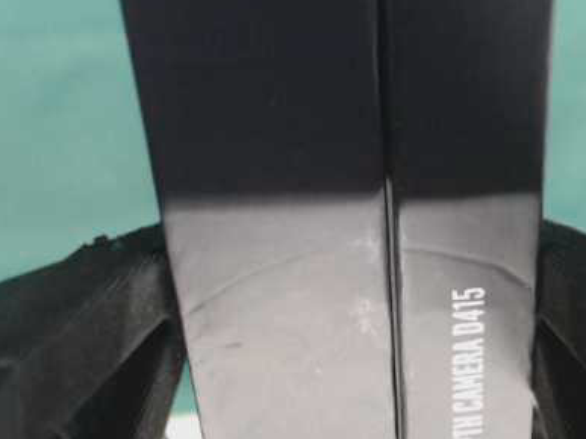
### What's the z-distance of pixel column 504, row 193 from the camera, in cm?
12.6 cm

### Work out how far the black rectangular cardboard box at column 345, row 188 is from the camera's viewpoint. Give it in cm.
12.6 cm

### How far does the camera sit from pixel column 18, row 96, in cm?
42.4 cm

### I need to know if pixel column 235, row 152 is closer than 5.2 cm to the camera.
no

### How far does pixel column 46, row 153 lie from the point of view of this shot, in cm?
44.1 cm

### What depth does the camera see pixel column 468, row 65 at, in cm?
11.7 cm

